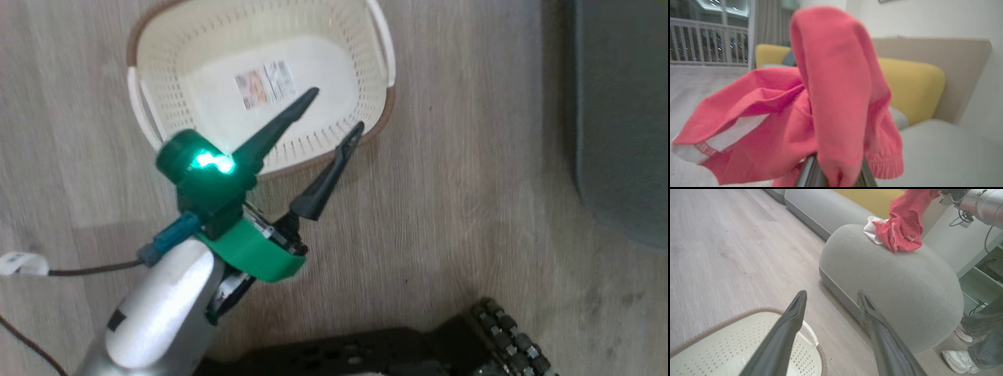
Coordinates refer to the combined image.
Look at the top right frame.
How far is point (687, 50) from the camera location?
2.788 meters

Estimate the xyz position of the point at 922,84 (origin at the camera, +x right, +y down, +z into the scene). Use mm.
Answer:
(582, -58, 921)

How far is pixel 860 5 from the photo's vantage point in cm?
225.8

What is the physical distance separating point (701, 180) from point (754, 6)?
11.764ft

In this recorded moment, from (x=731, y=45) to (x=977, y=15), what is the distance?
441.3 cm

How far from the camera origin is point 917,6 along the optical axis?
1.578 m

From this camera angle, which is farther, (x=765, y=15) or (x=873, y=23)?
(x=765, y=15)

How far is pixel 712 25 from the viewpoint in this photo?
9.730ft

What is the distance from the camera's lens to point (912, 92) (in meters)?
0.956

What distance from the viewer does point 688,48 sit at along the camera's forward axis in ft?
9.140

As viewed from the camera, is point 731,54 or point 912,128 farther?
point 731,54

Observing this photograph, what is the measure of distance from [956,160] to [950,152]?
0.130 feet

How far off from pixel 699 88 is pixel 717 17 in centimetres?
225.3

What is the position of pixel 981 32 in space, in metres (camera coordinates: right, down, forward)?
(1.215, -0.521, 1.100)

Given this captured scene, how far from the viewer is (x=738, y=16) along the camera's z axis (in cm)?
330.2

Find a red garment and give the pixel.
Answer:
[829, 91]

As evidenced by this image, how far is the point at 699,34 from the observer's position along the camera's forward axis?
2859mm

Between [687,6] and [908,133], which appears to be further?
[687,6]
